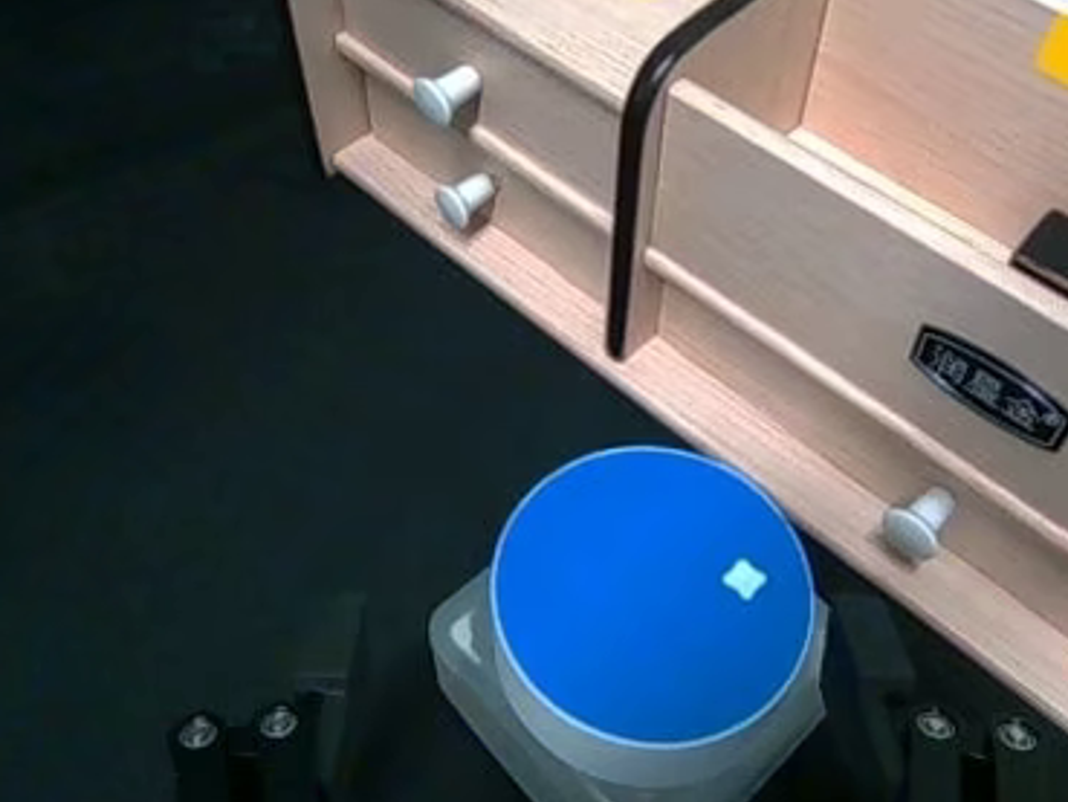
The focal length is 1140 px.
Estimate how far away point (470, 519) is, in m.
0.257
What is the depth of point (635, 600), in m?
0.186
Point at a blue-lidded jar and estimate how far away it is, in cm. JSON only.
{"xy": [652, 623], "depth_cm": 18.4}
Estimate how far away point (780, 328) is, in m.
0.237
